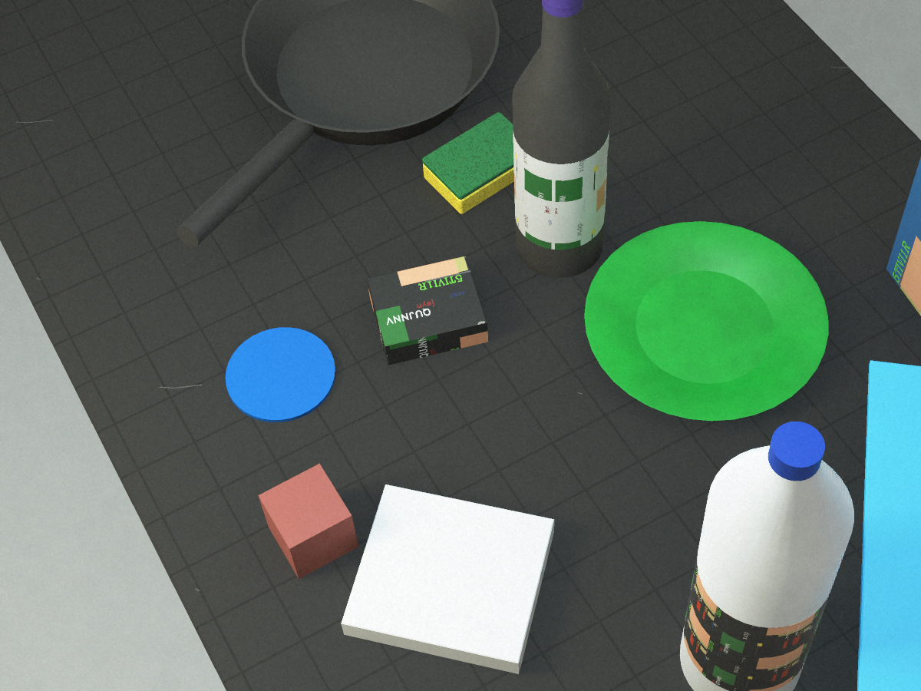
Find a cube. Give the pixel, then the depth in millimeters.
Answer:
(309, 520), 1156 millimeters

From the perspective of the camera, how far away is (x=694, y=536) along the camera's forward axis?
119.2 centimetres

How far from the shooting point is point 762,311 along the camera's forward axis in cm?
130.0

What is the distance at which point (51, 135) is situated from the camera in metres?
1.450

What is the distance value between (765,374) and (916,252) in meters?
0.157

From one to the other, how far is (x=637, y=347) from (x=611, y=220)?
0.138m

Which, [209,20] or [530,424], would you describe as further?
[209,20]

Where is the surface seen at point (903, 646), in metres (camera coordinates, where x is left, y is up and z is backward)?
(-0.291, -0.197, -1.020)

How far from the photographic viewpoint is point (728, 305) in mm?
1305

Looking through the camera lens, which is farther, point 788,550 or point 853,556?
point 853,556

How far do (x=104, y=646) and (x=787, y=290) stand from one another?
43.14 inches

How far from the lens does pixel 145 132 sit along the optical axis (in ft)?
4.747

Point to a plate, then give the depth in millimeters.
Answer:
(706, 321), 1297 millimeters

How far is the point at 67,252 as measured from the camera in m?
1.373

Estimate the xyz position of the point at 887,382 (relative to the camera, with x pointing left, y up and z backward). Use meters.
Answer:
(-0.311, -0.027, -1.132)

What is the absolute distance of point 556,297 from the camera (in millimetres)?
1322

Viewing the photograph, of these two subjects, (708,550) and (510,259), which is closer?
(708,550)

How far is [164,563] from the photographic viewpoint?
120.1 centimetres

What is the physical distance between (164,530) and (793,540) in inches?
20.72
